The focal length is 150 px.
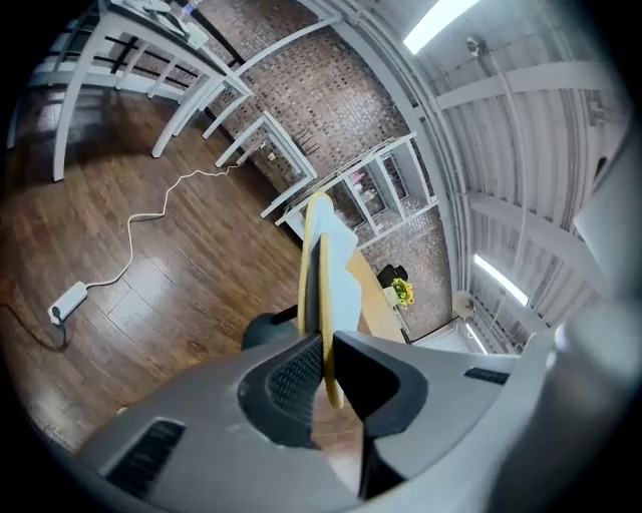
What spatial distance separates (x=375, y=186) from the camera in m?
2.223

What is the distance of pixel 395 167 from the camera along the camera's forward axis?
2042mm

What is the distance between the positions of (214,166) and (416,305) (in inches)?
206.29

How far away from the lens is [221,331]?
661mm

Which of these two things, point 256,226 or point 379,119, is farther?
point 379,119

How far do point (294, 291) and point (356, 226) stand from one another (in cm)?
162.6

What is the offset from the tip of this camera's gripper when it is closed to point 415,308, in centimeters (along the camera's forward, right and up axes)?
(383.9, 277.3, -155.1)

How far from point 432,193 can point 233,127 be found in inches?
135.31

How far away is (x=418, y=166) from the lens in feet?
4.959

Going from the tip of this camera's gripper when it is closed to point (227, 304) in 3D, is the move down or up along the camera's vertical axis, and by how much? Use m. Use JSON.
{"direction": "down", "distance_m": 0.239}

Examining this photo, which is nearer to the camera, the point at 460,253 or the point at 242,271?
the point at 242,271

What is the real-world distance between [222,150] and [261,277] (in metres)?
1.663

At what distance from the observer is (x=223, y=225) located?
1.042 meters

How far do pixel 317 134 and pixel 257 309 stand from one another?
7.442ft

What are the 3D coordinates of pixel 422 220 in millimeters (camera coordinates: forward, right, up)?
(2556, 1926, 646)

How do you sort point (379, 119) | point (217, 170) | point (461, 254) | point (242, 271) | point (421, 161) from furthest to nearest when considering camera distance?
point (461, 254) → point (421, 161) → point (379, 119) → point (217, 170) → point (242, 271)

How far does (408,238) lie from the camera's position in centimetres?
274.8

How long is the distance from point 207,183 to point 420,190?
97.95 inches

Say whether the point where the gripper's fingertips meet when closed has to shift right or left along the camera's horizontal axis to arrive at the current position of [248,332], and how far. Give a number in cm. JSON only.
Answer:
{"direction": "left", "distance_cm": 45.0}

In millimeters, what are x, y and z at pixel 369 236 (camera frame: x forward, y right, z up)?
(2689, 866, 323)

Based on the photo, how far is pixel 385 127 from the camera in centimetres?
175.4

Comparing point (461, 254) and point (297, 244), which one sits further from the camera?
point (461, 254)

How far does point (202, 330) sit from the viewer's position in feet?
1.887

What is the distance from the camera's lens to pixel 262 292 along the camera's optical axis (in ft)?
3.556

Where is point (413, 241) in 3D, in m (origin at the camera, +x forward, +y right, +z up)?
(2.788, 1.852, 0.254)

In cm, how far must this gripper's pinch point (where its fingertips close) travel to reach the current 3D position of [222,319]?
87.0

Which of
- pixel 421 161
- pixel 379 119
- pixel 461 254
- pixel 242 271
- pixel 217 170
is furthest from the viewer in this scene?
pixel 461 254
